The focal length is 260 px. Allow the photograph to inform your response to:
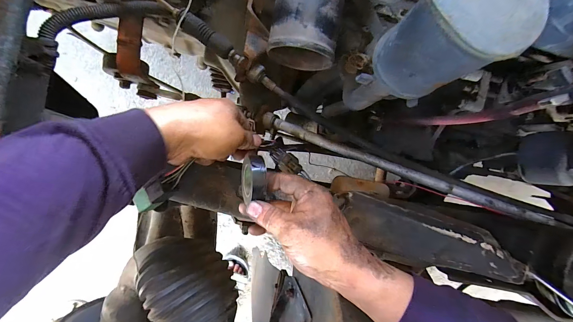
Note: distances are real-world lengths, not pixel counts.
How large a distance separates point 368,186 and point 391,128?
102 mm

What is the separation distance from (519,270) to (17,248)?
44.7 centimetres

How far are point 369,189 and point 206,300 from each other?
0.946ft

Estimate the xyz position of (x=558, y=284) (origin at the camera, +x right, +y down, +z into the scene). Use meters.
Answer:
(0.339, 0.154, 0.320)

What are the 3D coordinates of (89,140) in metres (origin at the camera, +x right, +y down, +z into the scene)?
(-0.139, -0.014, 0.181)

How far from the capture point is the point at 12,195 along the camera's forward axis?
0.491ft

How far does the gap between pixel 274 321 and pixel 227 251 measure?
50.2 cm

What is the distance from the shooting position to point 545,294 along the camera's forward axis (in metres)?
0.334

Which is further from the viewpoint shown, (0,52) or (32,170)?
(0,52)

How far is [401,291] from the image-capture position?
0.227 meters

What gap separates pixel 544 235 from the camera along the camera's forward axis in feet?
1.076

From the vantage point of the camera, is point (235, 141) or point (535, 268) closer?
point (235, 141)

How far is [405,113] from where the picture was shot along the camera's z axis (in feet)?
1.312

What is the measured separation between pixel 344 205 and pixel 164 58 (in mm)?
911

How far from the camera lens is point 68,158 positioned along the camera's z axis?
175 millimetres

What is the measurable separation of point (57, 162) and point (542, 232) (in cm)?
51.3

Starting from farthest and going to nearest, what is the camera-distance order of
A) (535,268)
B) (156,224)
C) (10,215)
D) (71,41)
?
(71,41) → (156,224) → (535,268) → (10,215)

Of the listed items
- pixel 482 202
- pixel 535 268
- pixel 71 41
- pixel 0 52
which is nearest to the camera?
pixel 0 52

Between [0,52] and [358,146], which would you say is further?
[358,146]

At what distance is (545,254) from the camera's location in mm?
329

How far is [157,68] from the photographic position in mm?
947

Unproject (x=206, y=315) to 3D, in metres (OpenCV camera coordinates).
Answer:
(-0.110, 0.214, 0.356)

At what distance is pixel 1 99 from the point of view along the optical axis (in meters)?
0.240
